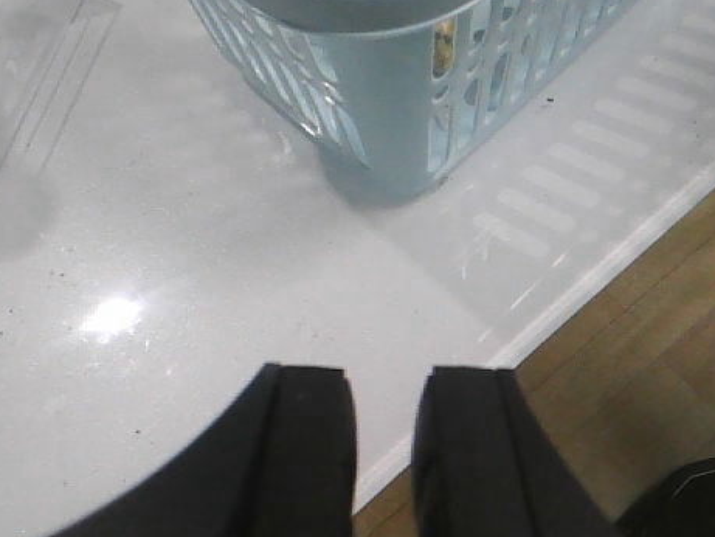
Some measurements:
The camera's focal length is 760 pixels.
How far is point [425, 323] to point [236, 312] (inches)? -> ~3.7 inches.
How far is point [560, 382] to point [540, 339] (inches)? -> ~34.3 inches.
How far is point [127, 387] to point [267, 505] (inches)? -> ~12.1 inches.
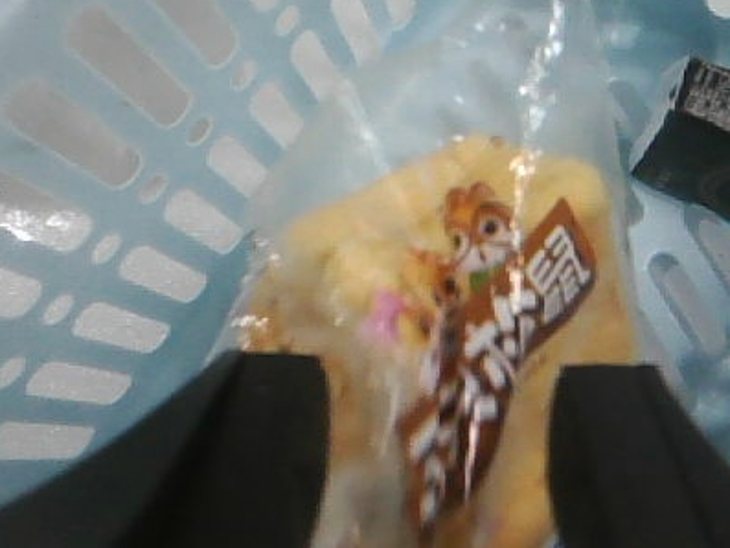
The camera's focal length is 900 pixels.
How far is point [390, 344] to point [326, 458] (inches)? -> ~1.4 inches.
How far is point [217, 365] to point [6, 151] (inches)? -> ~3.9 inches.
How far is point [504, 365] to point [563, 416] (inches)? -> ~1.7 inches.
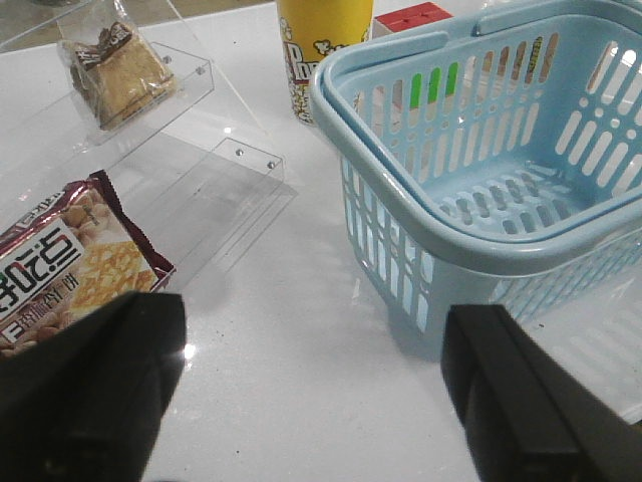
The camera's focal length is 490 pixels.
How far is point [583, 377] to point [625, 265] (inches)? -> ~4.2 inches.
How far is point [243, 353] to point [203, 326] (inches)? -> ~1.8 inches.
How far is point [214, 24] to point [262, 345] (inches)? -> ~23.5 inches.
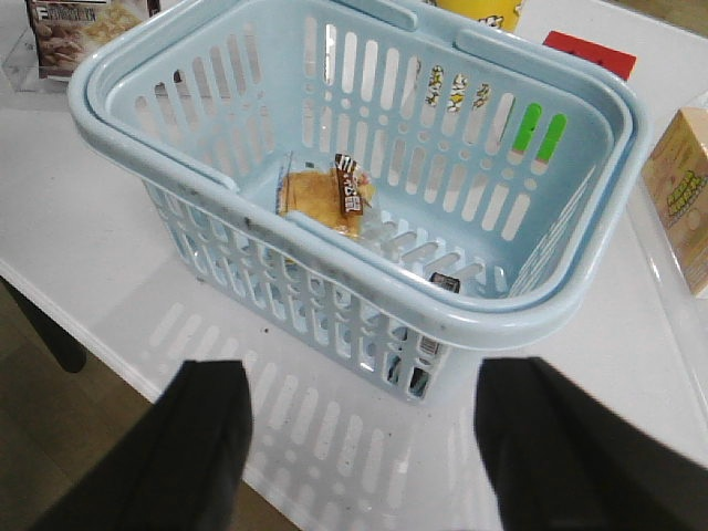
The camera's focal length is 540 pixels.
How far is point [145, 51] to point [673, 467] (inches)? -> ~14.4 inches.
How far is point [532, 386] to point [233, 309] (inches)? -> ~14.6 inches.
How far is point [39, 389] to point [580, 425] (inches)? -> ~53.2 inches.
